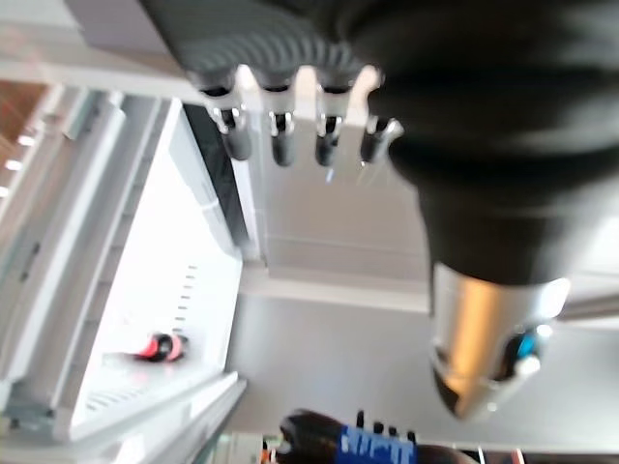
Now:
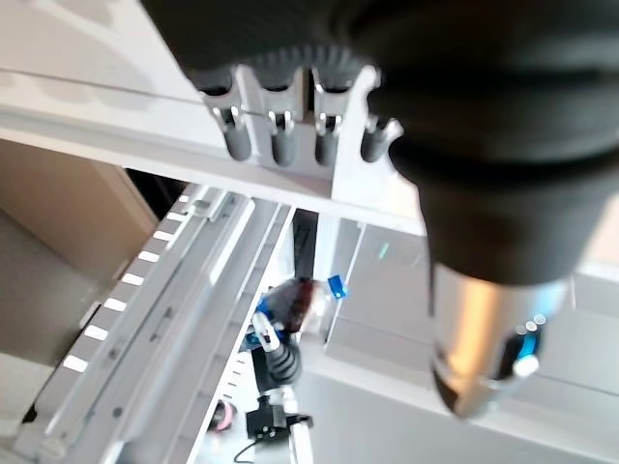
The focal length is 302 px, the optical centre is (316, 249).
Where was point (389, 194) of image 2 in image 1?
hidden
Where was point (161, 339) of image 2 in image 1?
[29, 277]
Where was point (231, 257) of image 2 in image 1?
[103, 177]
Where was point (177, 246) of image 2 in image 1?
[32, 173]
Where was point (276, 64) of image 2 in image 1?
on the gripper
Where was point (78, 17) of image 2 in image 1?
out of view
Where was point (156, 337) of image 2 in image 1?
[25, 277]
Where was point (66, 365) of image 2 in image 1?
out of view
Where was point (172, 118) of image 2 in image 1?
out of view
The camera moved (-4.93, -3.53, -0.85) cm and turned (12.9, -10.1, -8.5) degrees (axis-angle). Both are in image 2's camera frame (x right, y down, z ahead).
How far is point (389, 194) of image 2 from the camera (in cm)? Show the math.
Match in image 1: hidden, so can't triangulate
Depth ≈ 25.2 cm
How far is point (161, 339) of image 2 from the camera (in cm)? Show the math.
Match in image 1: (29, 277)
Lens distortion: small
Without the rotation = (29, 277) rotated by (-12.9, 10.1, 8.5) degrees = (105, 304)
Disparity in x = 105 - 161 = -56 px
Pixels from centre = 105 - 316 = -211 px
Depth = (focal length × move right - pixels from centre × move ahead) / disparity = (302 × (-4.93) - (-211) × (-0.85)) / (-56) = (-1488.86 - 179.35) / (-56) = -1668.21 / (-56) = 29.8 cm
